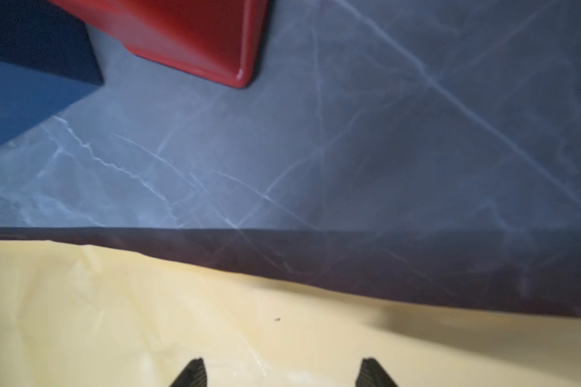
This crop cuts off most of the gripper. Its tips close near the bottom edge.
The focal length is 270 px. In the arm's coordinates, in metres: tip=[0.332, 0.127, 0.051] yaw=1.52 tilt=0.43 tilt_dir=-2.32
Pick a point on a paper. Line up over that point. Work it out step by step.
Paper: pixel (53, 335)
Going straight down, the gripper lands at: (302, 317)
Error right in the image ≈ -0.181 m
Error up in the image ≈ -0.043 m
Image right, in the arm's axes = (cos(yaw), sin(yaw)) = (cos(1.52), sin(1.52)) = (0.051, 0.999)
Image up, in the arm's axes = (-sin(yaw), cos(yaw)) = (-0.999, 0.051)
Move = error right × image right + error up × image up = -0.181 × (0.051, 0.999) + (-0.043) × (-0.999, 0.051) = (0.034, -0.183) m
Goal = tip + move = (0.332, 0.127) + (0.034, -0.183) = (0.366, -0.056) m
Length of the move = √(0.034² + (-0.183)²) = 0.186 m
Lined up already (within 0.02 m)? 0.186 ≥ 0.02, so no
